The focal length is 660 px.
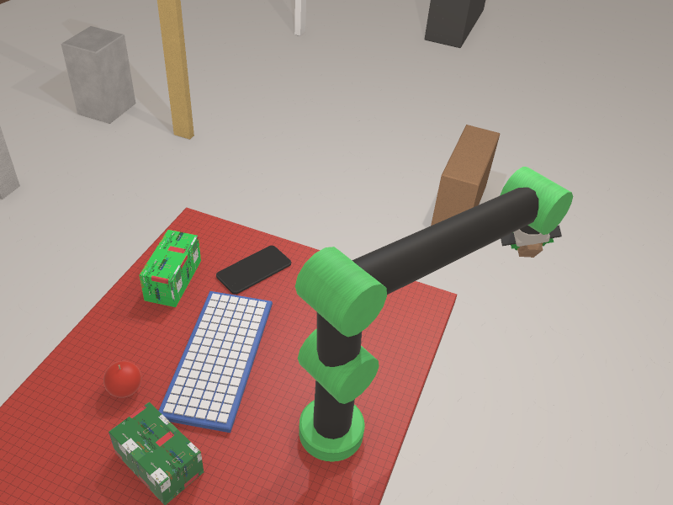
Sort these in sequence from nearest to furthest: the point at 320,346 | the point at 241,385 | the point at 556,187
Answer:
the point at 320,346 → the point at 556,187 → the point at 241,385

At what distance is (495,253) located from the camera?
2.440m

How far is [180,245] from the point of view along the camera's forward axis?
1346mm

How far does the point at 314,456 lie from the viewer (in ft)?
3.596

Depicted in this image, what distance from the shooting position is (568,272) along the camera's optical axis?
2.391 metres

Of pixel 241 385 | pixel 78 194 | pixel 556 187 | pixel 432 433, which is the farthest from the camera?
pixel 78 194

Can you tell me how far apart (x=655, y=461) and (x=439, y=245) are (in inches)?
51.35

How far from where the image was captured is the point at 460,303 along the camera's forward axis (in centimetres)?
224.5

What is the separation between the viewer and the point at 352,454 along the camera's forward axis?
110.2cm

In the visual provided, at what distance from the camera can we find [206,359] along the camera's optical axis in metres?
1.212

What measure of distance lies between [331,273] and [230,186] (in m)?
1.854

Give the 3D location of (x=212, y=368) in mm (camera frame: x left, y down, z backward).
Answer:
(225, 210, -1201)

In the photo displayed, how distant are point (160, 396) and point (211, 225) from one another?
0.463 m

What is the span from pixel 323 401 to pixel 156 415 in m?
0.275

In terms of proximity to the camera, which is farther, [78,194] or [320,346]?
[78,194]

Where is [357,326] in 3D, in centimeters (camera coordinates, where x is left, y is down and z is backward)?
(-2.7, 9.7, -87.2)

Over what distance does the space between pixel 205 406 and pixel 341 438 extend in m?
0.243

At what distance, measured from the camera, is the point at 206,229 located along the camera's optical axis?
58.99 inches

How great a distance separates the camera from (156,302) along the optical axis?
1325 mm

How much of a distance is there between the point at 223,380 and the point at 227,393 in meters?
0.030

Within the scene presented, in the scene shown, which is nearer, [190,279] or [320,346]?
[320,346]

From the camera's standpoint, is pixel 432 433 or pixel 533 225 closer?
pixel 533 225

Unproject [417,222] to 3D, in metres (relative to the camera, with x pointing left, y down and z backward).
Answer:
(-0.312, -0.115, -2.544)
